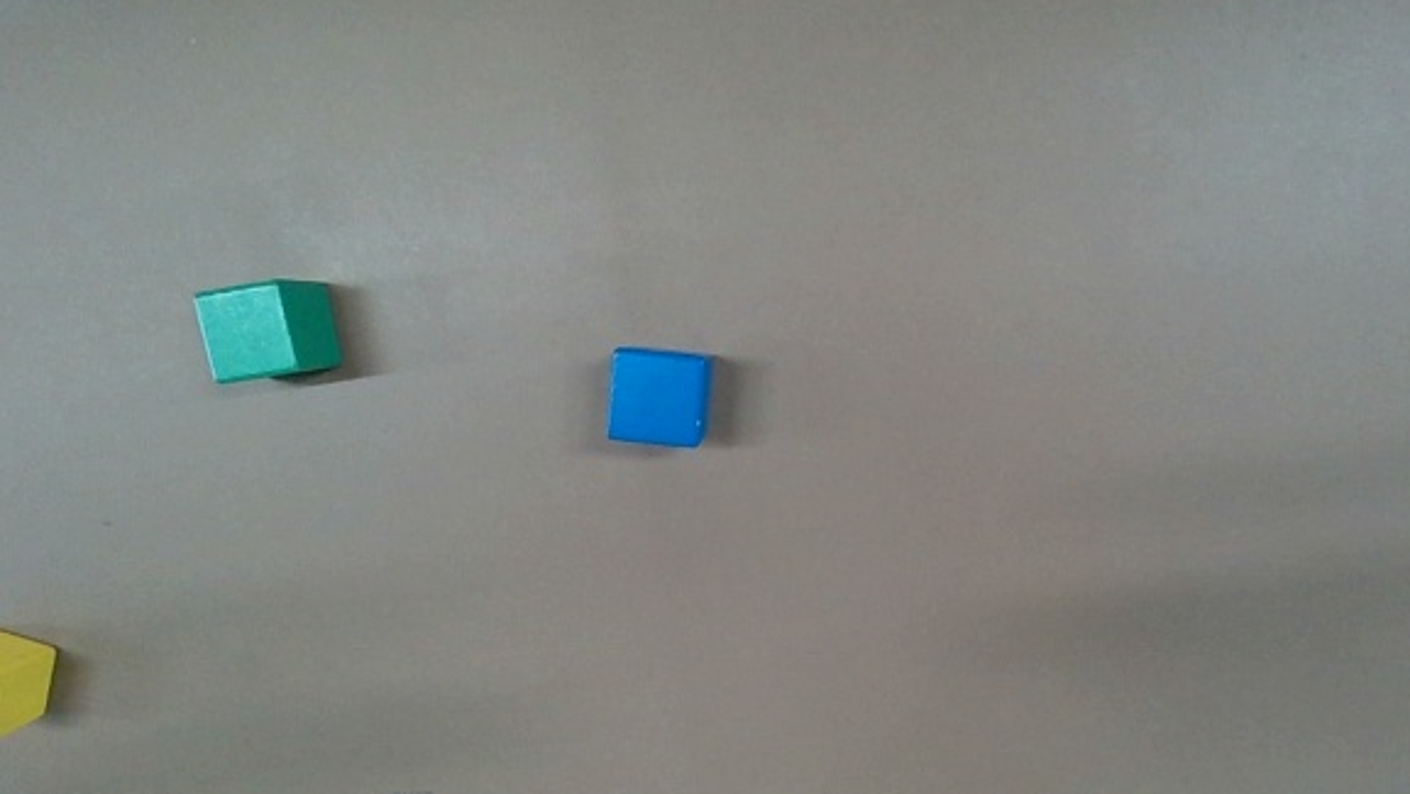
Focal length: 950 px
The blue cube at (x=658, y=399) — how wide is it in reality (centimeters)? Answer: 5.5
Need depth of the green cube at (x=267, y=331) from the camera. [centimeters] Answer: 50.4
How far are the green cube at (x=267, y=331) and the blue cube at (x=658, y=399) from each other (centimeters)? Answer: 21.3
